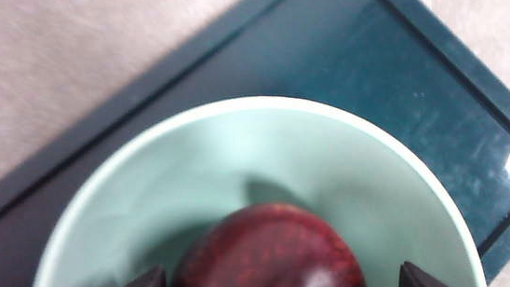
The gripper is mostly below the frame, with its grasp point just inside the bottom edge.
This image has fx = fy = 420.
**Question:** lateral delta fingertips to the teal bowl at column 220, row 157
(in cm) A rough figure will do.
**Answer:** 2 centimetres left

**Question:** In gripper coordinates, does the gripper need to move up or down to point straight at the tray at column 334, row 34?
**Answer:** up

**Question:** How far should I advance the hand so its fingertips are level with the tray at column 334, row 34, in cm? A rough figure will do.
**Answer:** approx. 10 centimetres

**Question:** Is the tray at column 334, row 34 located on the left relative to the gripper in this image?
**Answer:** no

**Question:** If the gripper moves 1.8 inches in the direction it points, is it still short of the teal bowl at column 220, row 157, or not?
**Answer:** no

